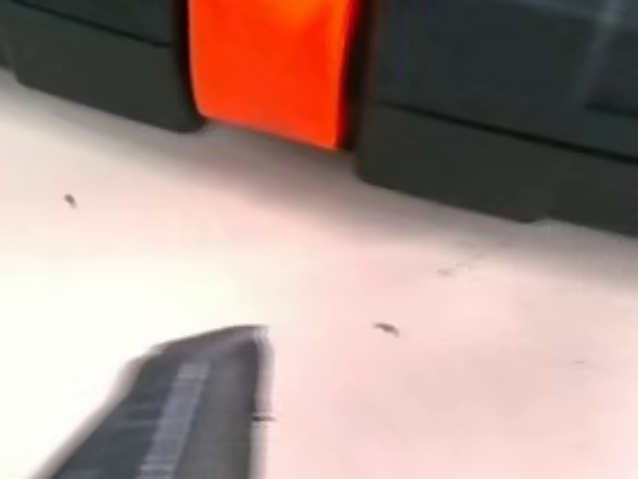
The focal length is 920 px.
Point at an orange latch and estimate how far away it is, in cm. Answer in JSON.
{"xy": [269, 26], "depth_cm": 15.7}
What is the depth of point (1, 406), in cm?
15.6
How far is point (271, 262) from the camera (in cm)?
18.0
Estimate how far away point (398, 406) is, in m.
0.16
